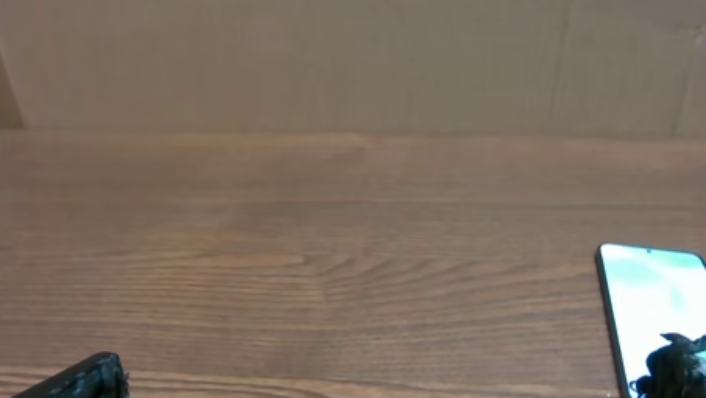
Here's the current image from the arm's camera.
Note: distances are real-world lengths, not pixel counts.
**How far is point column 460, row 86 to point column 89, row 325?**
0.442m

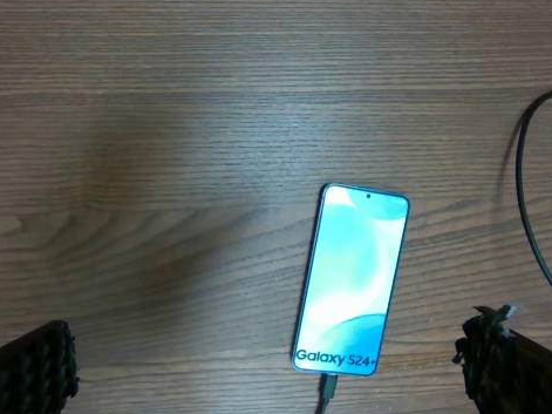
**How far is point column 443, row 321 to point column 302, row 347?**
0.132m

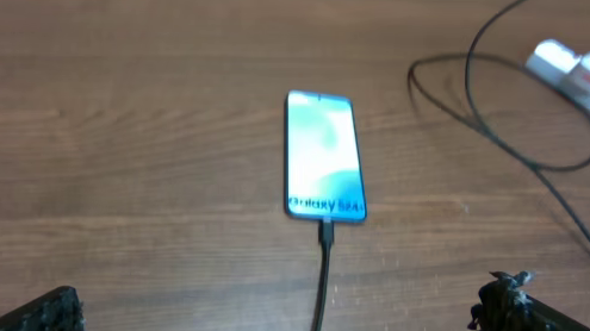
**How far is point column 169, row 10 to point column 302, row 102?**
0.230m

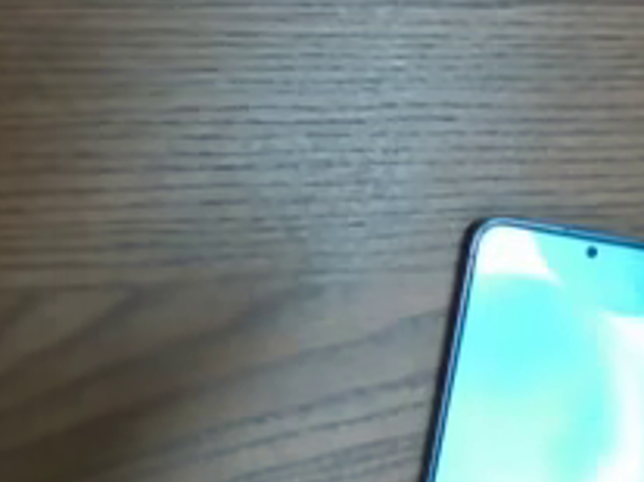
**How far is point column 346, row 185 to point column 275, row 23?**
0.052m

